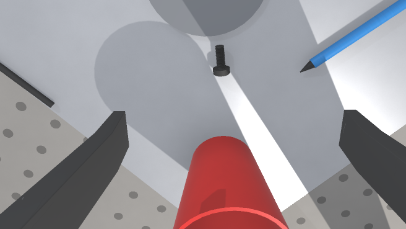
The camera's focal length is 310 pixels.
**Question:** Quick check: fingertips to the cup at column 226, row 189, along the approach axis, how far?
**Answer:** Approximately 4.6 cm.

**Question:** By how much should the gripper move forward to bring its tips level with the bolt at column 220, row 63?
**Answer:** Approximately 12.4 cm.

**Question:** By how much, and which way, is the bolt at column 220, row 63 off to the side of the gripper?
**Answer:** 0.3 cm to the left.

